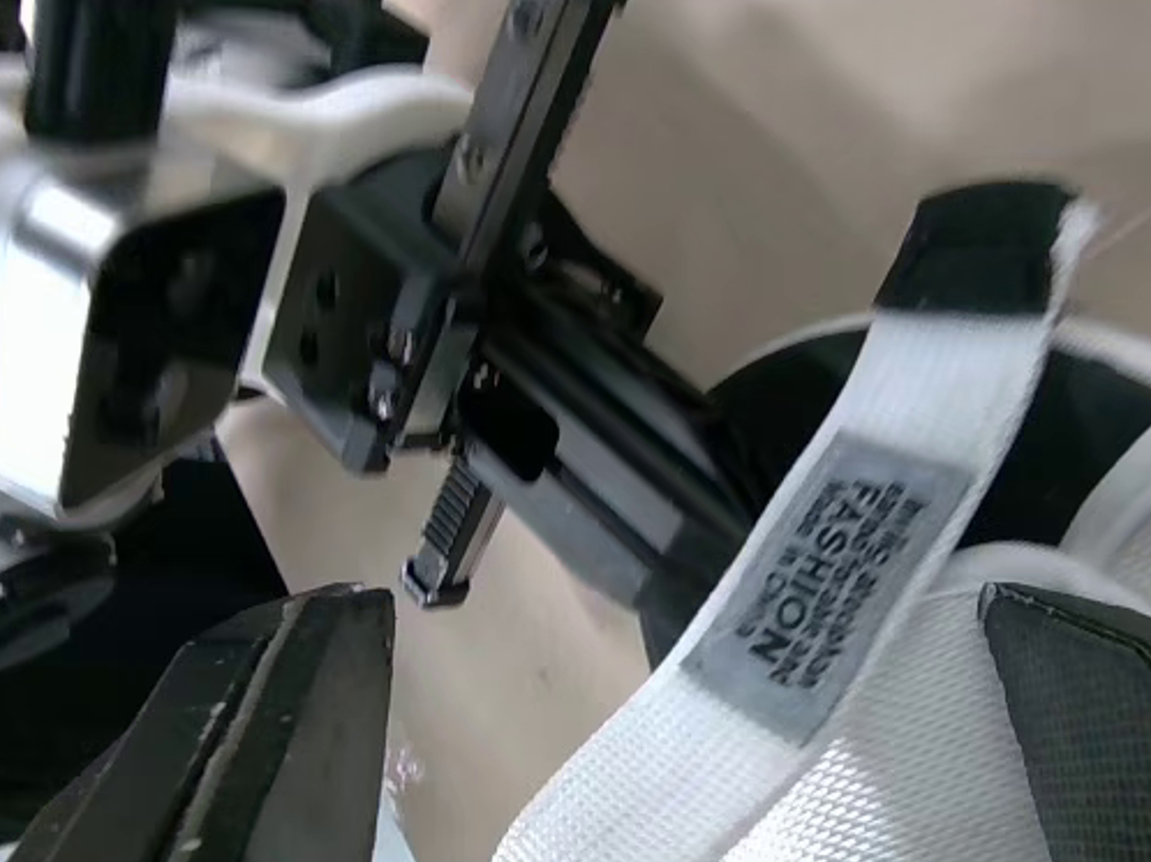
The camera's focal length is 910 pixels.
The span of the grey label along its longest direction is 0.035 m.
The width across the grey label works out to 0.015 m.
The depth of the strap near 729,724 is 0.095 m.
